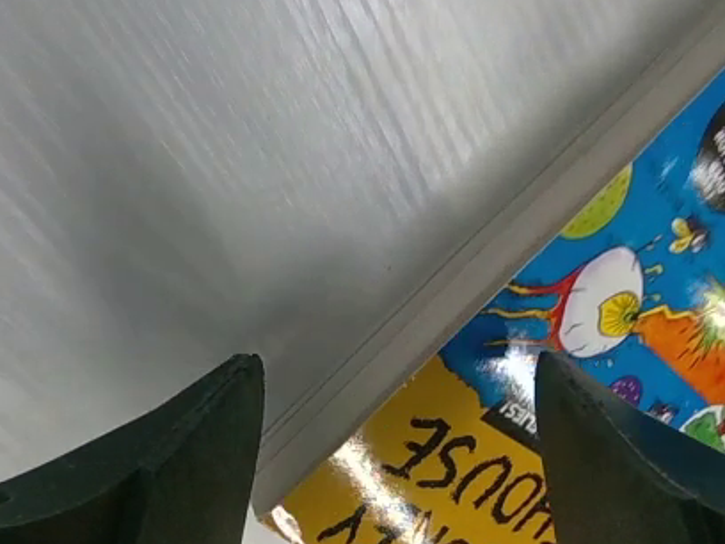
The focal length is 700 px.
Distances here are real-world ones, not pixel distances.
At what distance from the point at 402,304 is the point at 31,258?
80mm

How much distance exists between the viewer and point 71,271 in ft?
0.443

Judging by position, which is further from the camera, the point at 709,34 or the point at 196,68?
the point at 709,34

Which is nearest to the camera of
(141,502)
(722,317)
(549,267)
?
(141,502)

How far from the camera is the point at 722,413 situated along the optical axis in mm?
193

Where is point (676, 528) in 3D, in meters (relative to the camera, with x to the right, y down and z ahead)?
(0.032, 0.026, 0.069)

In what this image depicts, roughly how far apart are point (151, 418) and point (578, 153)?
0.116 meters

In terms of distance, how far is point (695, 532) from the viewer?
64 mm

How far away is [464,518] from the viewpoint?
0.170 metres

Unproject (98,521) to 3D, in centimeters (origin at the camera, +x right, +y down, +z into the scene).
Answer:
(-2.7, 2.6, 7.2)

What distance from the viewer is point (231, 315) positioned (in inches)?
5.92

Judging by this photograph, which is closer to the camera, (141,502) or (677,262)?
(141,502)

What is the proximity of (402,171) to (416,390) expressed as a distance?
4.8 centimetres

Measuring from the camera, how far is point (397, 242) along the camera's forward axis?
0.159 metres

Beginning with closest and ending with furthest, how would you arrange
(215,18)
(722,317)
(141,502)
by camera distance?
(141,502) → (215,18) → (722,317)

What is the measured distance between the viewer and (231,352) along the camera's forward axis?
0.504 feet

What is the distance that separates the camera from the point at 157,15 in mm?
125

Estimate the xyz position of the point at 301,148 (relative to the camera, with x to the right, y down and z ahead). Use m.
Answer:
(-0.012, -0.025, 0.143)

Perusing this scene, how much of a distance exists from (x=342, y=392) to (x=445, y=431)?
0.083 ft

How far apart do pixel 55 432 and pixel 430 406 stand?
7.9 centimetres

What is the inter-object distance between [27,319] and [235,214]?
1.75 inches

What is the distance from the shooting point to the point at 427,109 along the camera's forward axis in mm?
150
